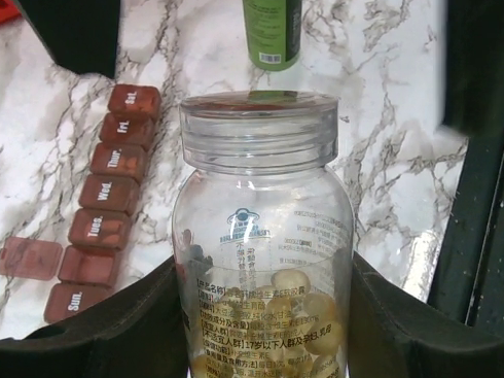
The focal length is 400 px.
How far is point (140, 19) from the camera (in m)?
0.400
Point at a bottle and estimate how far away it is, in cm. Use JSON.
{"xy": [262, 215], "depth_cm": 9.2}
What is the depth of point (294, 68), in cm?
37.9
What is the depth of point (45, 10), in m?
0.086
